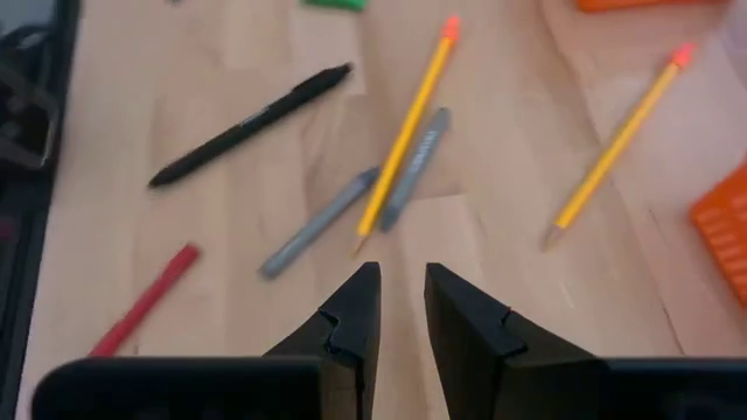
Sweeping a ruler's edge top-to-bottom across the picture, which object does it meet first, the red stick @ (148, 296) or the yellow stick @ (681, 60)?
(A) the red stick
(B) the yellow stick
B
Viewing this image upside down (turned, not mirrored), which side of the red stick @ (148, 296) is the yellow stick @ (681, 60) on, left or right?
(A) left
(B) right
A
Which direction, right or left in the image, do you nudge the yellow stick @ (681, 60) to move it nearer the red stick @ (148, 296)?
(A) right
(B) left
B
